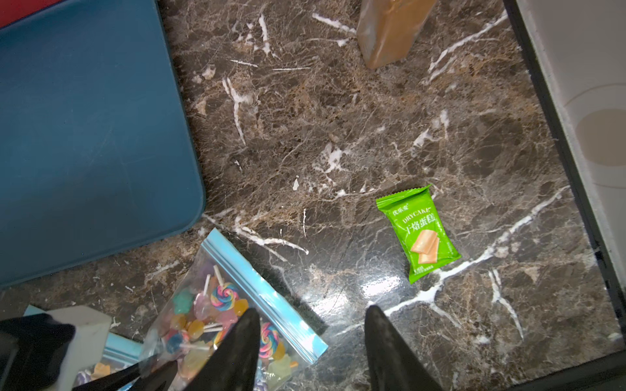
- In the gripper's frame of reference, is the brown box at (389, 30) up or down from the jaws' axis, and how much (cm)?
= up 11.7
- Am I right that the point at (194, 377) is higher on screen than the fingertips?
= No.
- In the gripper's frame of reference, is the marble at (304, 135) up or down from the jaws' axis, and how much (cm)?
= up 3.7
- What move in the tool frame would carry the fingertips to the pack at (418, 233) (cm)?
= right 9.9; down 3.5; forward 10.7
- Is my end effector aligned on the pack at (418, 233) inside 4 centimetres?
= No.
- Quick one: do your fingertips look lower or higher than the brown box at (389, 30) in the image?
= Lower.
